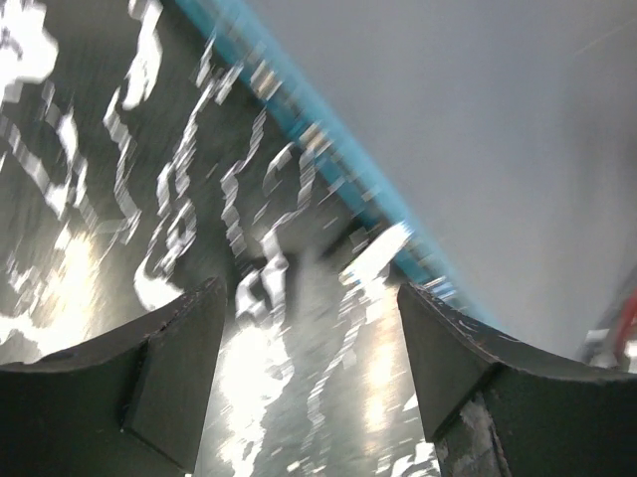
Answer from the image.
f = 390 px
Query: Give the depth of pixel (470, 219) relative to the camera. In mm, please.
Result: 217 millimeters
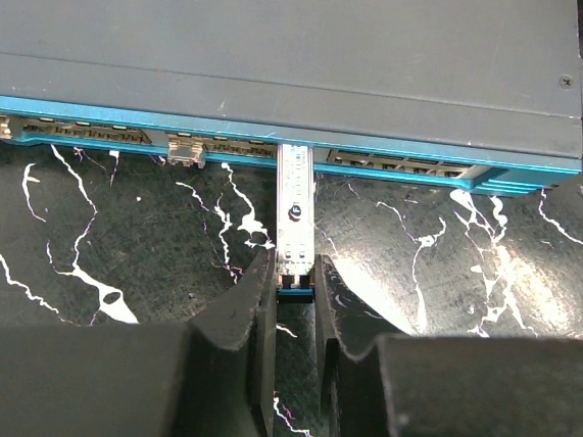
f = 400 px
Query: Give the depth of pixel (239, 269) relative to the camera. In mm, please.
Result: 173 millimeters
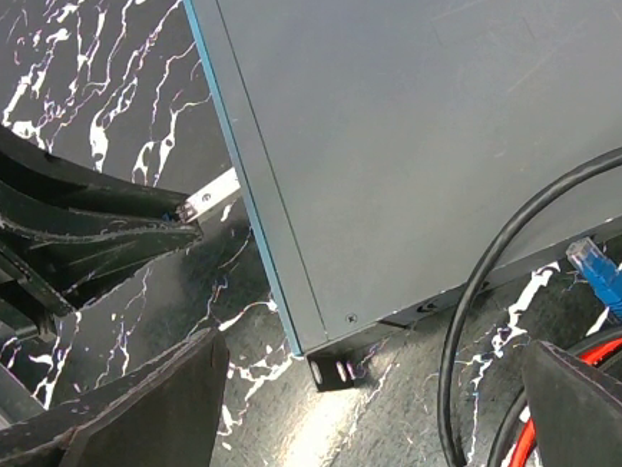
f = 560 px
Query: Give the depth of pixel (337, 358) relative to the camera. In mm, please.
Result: 290 millimeters
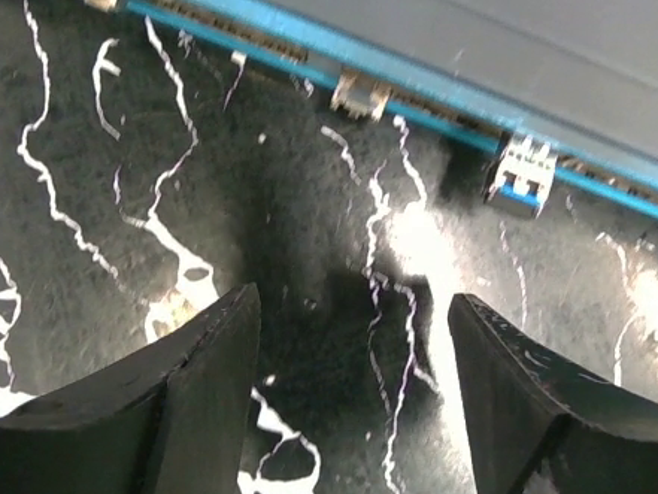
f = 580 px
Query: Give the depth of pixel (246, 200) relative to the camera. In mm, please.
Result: 171 millimeters
